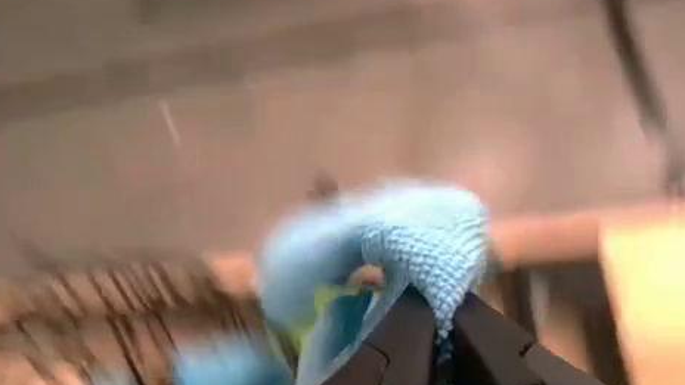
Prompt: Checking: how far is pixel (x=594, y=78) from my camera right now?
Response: about 1.48 metres

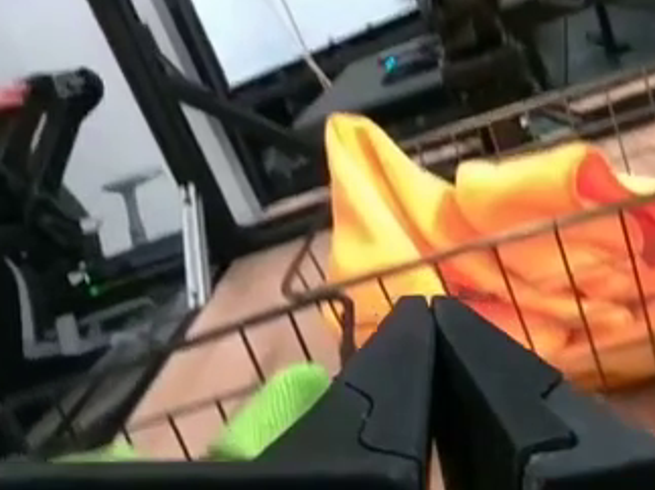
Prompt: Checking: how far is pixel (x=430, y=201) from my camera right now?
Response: about 0.38 metres

